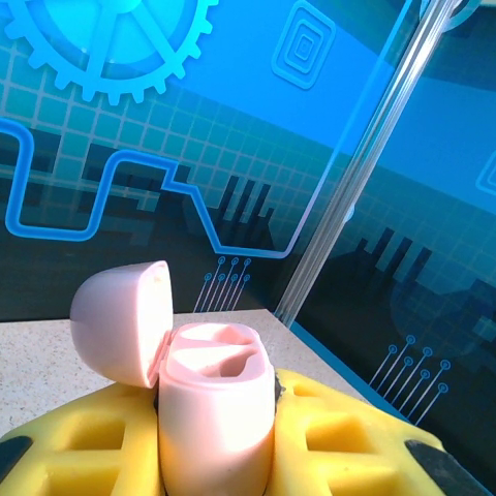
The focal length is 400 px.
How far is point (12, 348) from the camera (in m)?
0.557
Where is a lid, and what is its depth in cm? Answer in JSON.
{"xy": [122, 312], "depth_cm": 6.7}
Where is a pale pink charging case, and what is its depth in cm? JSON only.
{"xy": [200, 397], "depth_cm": 6.1}
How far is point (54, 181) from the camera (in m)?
0.547
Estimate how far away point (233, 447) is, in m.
0.061
